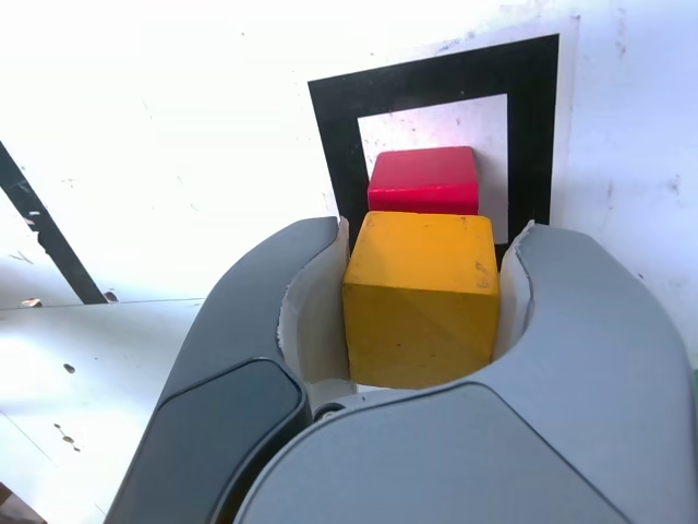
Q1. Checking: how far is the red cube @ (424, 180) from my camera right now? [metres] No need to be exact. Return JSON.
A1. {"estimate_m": 0.16}

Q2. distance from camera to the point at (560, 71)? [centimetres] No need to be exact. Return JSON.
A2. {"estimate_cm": 16}

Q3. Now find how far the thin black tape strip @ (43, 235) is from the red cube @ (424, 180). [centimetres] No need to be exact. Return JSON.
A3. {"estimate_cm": 23}

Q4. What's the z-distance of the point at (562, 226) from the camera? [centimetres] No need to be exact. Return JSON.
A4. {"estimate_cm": 20}

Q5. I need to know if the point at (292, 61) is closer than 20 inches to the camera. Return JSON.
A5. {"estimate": true}

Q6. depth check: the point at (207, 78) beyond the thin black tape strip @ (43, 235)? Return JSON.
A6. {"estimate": false}

